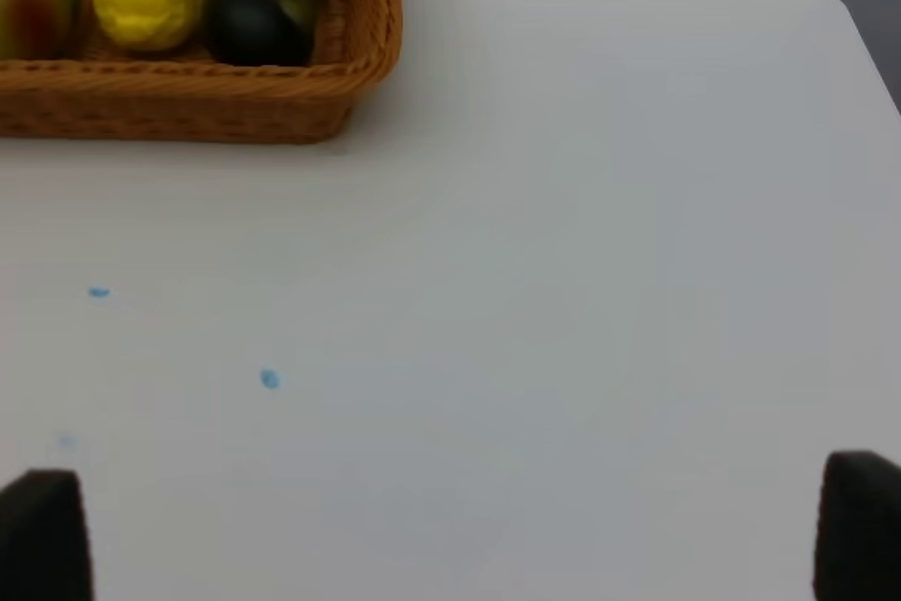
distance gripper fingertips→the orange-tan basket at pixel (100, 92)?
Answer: Something like 41.9 centimetres.
